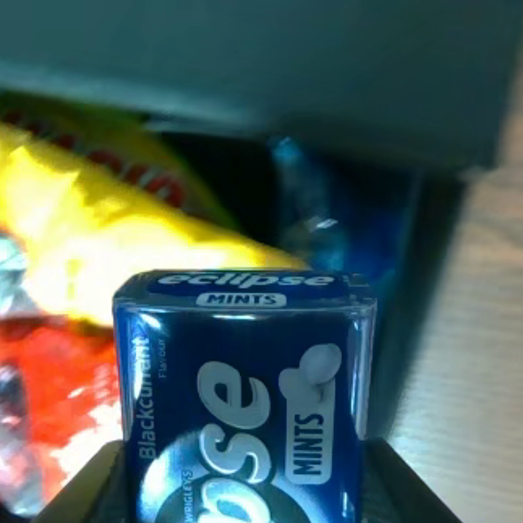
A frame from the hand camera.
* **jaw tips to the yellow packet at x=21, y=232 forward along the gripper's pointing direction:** 7.2 centimetres.
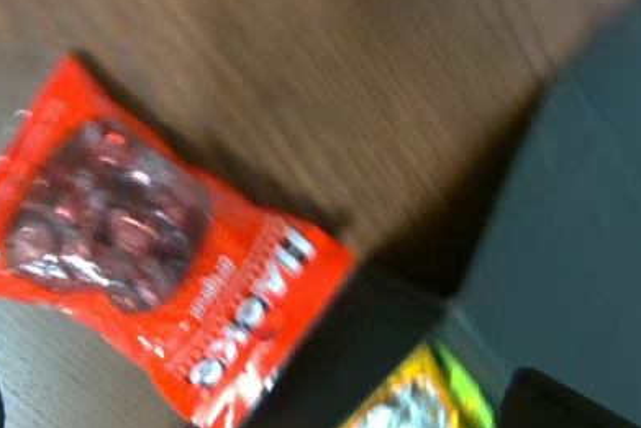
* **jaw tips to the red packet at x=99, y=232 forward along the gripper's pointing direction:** 12.9 centimetres.
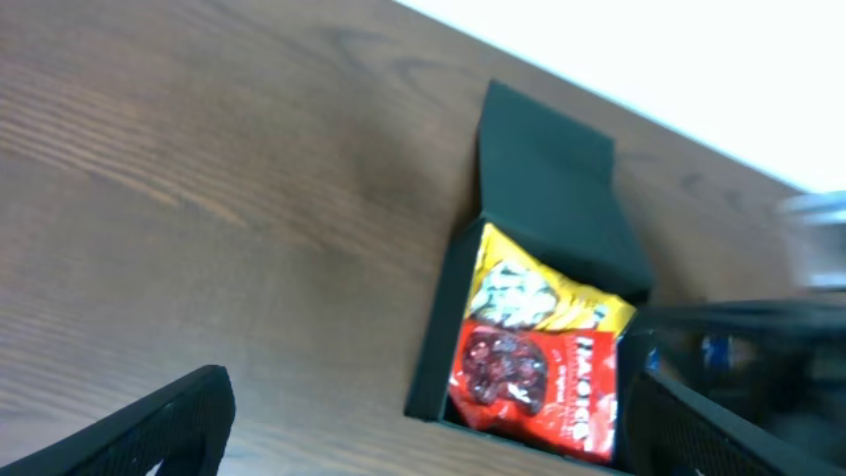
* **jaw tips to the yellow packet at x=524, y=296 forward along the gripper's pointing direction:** 26.5 centimetres.
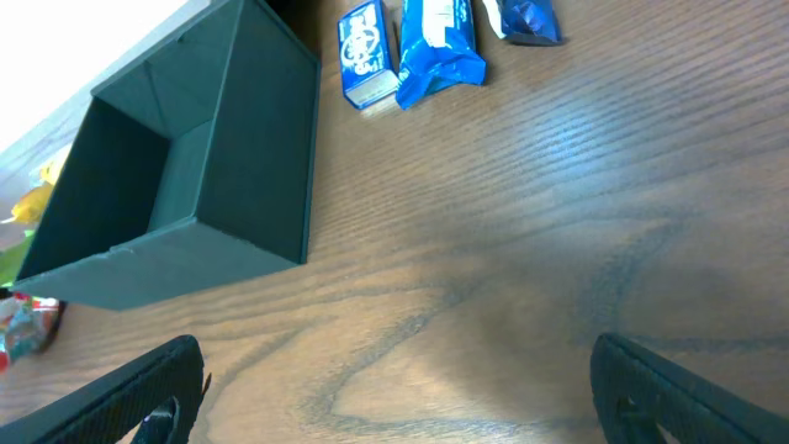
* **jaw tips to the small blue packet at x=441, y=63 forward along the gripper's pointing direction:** 17.1 centimetres.
